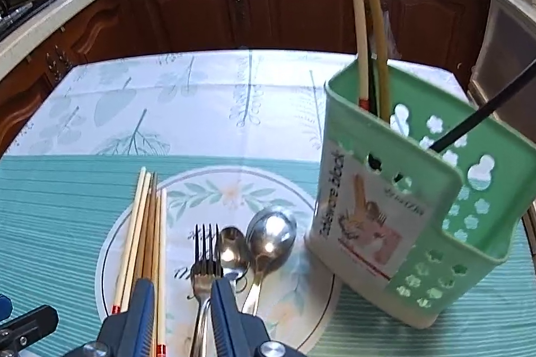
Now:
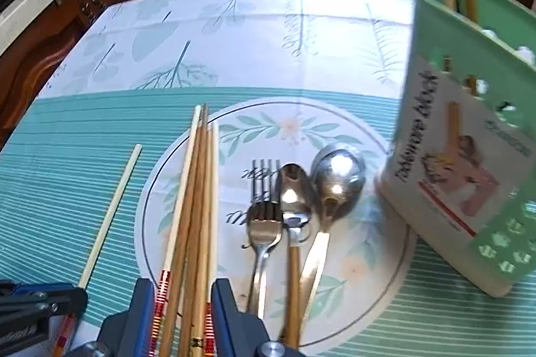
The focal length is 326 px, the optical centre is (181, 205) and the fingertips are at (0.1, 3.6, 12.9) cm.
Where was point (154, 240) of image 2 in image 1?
[112, 292]
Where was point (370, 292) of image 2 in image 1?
[300, 331]
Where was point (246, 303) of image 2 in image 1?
[191, 344]
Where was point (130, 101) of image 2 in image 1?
[91, 165]
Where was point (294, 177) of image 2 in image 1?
[232, 238]
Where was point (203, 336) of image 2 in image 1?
out of view
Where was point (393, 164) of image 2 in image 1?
[317, 224]
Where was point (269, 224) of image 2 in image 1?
[210, 278]
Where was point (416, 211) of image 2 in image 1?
[339, 262]
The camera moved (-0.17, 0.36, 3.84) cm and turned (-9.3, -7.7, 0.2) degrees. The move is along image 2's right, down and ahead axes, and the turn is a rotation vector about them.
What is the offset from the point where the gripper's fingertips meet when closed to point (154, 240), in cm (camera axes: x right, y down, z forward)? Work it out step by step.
Same point in image 1: (112, 292)
Lens distortion: small
Corrected for the turn = (112, 292) rotated by (9.3, 7.7, -0.2) degrees = (158, 236)
Disparity in x = 158 - 154 = 4 px, too small to triangulate
Depth ≈ 23.4 cm
Right of the camera = (x - centre x) × depth / focal length = (154 - 181) × 23.4 / 326 = -1.9 cm
Down from the camera = (y - centre y) × depth / focal length = (240 - 205) × 23.4 / 326 = 2.5 cm
Offset = (right, down, depth) - fingertips = (-1.9, 2.5, 23.4) - (0.1, 3.6, 12.9) = (-2.0, -1.1, 10.5) cm
Between the fingers? no
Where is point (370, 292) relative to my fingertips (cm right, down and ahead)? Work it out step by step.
Same point in image 1: (300, 331)
Lens distortion: too large to triangulate
Depth ≈ 16.6 cm
Right of the camera ≈ 11.4 cm
Down from the camera ≈ 5.2 cm
Offset = (right, down, depth) - fingertips = (11.4, 5.2, 16.6) - (0.1, 3.6, 12.9) = (11.3, 1.6, 3.7) cm
Between the fingers? no
